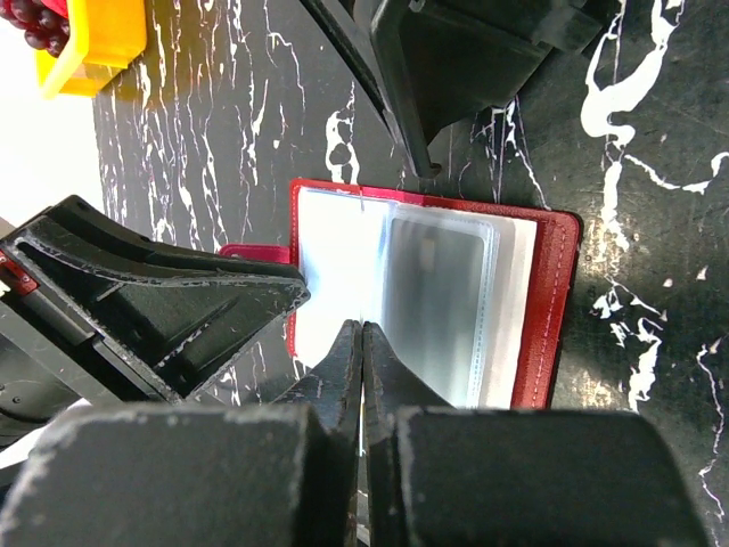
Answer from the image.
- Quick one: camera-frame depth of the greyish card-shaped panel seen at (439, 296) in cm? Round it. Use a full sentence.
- Seen from the camera, the greyish card-shaped panel seen at (439, 296) lies at a depth of 15 centimeters.
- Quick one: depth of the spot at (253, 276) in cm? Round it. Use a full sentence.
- Seen from the camera, the spot at (253, 276) lies at a depth of 22 centimeters.
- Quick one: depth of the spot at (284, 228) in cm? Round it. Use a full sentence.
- Seen from the camera, the spot at (284, 228) lies at a depth of 27 centimeters.
